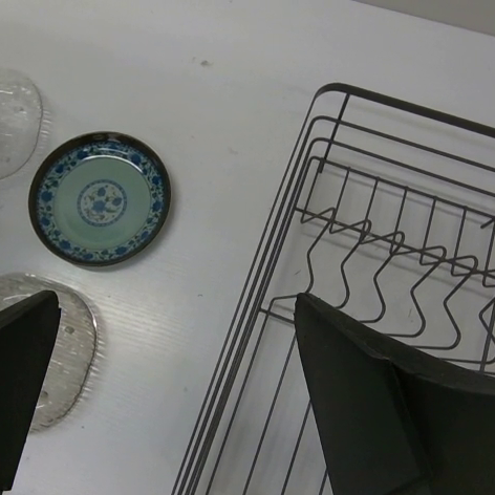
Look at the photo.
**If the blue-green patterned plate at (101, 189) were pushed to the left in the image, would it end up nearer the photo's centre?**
no

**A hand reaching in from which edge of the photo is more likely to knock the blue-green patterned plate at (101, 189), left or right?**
left

